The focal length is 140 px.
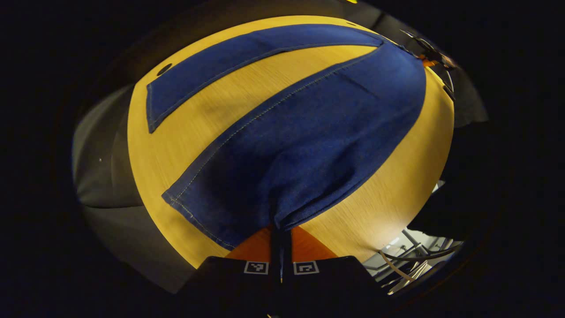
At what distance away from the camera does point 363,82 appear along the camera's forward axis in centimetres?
16.2

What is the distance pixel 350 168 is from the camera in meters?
0.147

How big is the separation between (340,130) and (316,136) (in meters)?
0.031

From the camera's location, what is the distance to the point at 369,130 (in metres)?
0.153

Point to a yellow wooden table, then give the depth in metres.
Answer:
[186, 145], 0.159 metres

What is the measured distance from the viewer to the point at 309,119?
0.154 m

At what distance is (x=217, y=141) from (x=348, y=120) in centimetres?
16.1

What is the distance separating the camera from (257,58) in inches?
6.79

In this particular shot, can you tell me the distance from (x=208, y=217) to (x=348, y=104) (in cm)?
24.2

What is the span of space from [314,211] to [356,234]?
8.2 centimetres

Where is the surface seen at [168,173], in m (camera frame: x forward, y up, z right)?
(0.155, -0.019, -0.163)

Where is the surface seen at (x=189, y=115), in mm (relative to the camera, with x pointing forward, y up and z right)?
(164, 77, -135)

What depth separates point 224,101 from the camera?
0.165 m

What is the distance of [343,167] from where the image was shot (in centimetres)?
14.9

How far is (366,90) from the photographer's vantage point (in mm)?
161
